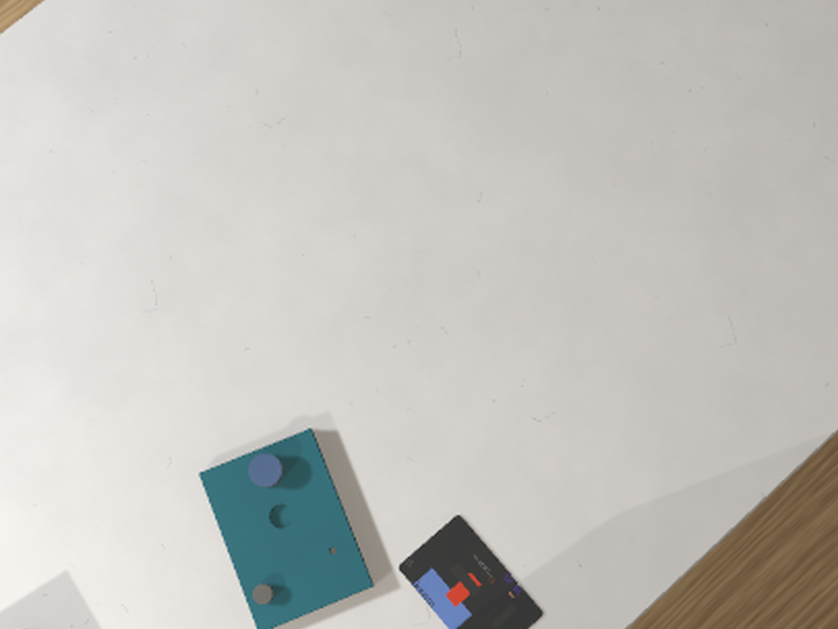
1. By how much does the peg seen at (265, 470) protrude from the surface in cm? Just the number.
1.0
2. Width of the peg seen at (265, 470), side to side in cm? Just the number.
2.1
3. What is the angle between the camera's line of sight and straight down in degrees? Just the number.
14
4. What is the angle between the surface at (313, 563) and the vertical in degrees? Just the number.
90
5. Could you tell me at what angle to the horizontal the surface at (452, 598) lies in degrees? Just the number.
0
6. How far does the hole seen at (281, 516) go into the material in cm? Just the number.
0.4
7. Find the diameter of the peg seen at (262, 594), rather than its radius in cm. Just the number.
1.3
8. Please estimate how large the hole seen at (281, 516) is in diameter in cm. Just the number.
1.6
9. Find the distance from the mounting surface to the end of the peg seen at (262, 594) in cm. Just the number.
0.6
